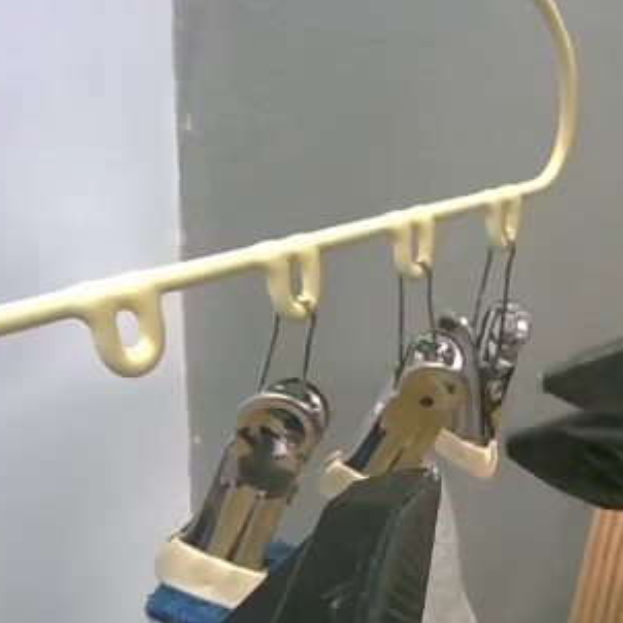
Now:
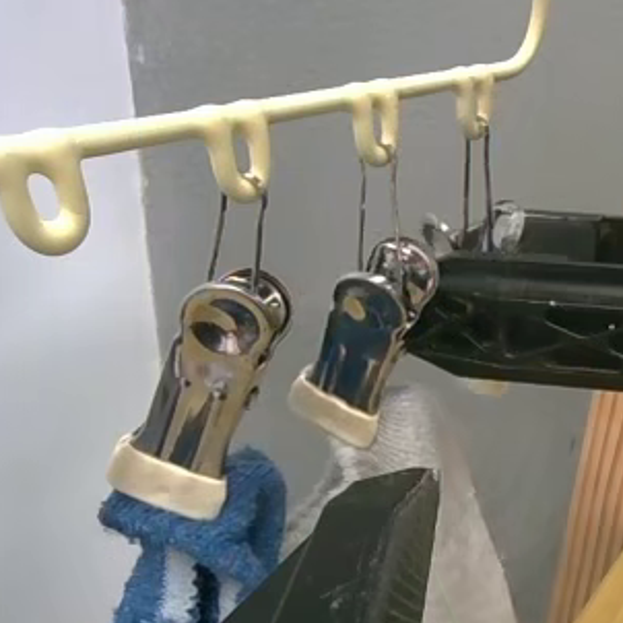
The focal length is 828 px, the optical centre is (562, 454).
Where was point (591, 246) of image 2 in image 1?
moved
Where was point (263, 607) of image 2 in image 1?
on the gripper
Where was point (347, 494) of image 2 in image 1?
on the gripper
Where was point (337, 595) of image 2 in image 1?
on the gripper
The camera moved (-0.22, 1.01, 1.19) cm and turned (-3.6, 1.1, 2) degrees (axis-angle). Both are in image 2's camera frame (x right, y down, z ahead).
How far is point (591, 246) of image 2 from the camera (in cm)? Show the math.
In image 1: it moved, so can't triangulate
Depth by eye ≈ 18.7 cm
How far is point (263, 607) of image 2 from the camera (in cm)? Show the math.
In image 1: it moves with the camera, so can't triangulate
Depth by eye ≈ 7.2 cm
